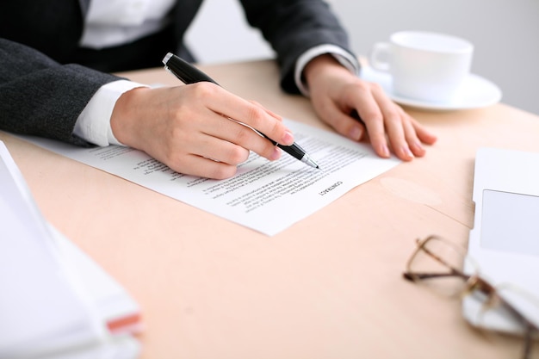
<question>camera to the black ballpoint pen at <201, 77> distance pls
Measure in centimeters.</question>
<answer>62.3</answer>
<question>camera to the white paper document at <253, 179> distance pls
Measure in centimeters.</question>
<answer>59.9</answer>
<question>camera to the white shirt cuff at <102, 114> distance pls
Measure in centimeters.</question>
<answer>62.2</answer>
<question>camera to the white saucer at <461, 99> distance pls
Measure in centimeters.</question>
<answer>77.9</answer>
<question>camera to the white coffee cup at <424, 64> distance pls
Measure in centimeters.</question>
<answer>74.2</answer>
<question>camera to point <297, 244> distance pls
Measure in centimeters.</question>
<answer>52.2</answer>
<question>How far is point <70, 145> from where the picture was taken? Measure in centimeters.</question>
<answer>63.6</answer>
